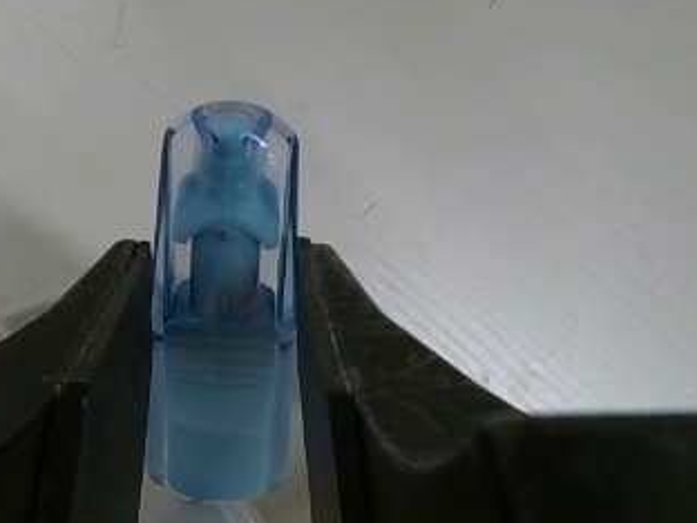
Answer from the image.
farther from lens, the blue capsule at column 226, row 173 or point column 59, row 103: Point column 59, row 103
foreground pick, point column 81, row 296 vs point column 5, row 331: Point column 81, row 296
lens-to-point column 153, row 280 distance: 13.1 cm
camera range to point column 90, row 139: 26.3 cm
